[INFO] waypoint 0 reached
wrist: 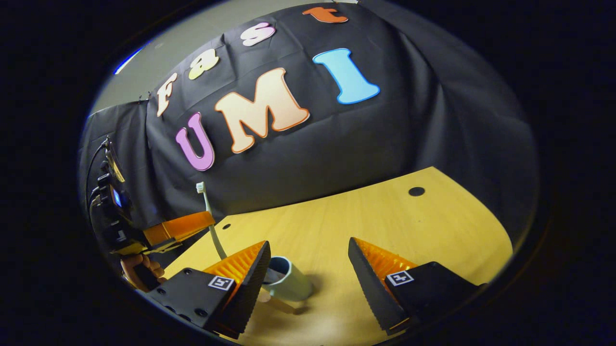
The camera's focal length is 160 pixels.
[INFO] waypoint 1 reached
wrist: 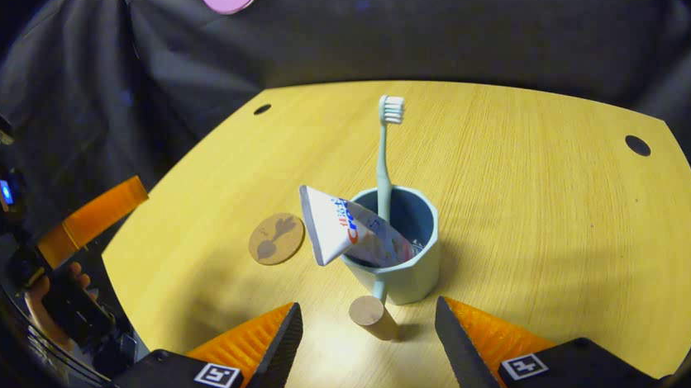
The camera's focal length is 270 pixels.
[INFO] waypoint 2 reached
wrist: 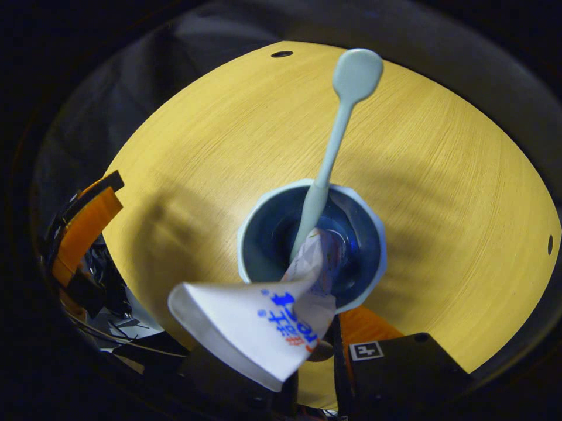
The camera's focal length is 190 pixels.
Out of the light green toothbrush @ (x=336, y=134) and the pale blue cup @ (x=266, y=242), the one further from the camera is the pale blue cup.
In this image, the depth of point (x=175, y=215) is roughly 26 centimeters.
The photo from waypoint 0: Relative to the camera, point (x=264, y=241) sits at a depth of 14 centimeters.
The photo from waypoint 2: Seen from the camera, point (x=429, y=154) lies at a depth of 19 centimeters.
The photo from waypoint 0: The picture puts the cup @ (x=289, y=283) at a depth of 17 centimeters.
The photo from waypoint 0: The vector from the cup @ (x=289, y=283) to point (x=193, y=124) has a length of 84 centimeters.
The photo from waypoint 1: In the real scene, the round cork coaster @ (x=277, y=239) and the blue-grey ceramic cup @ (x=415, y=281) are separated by 21 centimeters, point to point.
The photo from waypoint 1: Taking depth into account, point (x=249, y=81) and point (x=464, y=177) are 69 centimeters apart.
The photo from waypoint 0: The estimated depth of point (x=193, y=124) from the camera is 58 centimeters.
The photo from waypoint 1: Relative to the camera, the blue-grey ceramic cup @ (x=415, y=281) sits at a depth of 18 centimeters.
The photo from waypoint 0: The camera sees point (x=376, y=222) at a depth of 34 centimeters.
